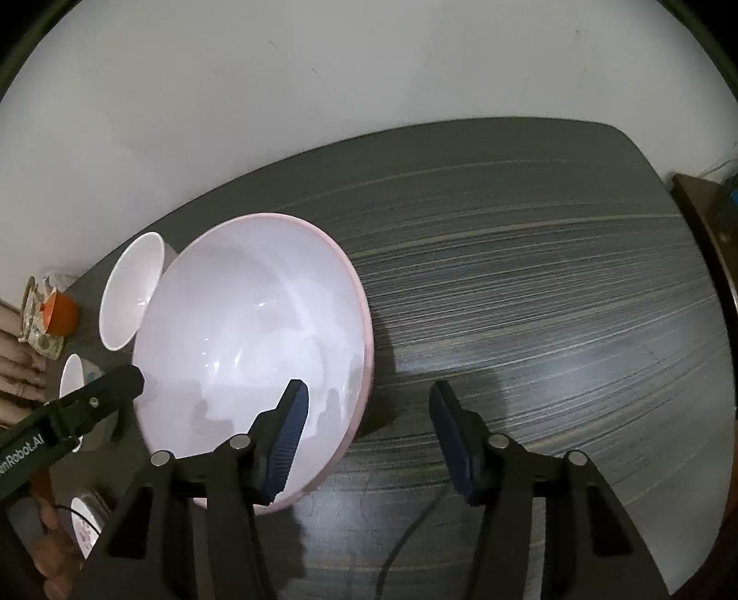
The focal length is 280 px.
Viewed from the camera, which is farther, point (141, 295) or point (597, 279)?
point (141, 295)

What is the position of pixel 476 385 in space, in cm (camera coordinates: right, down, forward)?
(6.6, 4.5, 15.8)

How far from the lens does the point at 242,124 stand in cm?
24.0

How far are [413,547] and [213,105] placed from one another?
0.414m

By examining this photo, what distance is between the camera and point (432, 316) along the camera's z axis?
0.588ft

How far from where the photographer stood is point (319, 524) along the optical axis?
145 mm

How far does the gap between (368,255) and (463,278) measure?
0.229 feet

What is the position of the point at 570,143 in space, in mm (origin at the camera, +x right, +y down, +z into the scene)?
(217, -177, 205)

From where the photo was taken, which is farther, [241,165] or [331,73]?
[241,165]

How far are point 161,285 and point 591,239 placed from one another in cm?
31.1

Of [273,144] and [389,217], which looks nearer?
[389,217]

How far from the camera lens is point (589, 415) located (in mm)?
131

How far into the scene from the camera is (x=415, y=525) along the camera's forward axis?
134 mm

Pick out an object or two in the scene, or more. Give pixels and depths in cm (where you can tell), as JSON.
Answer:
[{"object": "orange cup", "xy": [60, 314]}, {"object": "large pink-rimmed white bowl", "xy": [258, 342], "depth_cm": 18.1}, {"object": "cable", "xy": [389, 558]}]

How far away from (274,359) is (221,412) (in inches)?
2.07

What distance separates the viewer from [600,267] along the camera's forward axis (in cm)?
16.0

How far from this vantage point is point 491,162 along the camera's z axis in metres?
0.214

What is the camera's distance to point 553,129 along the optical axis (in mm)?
215
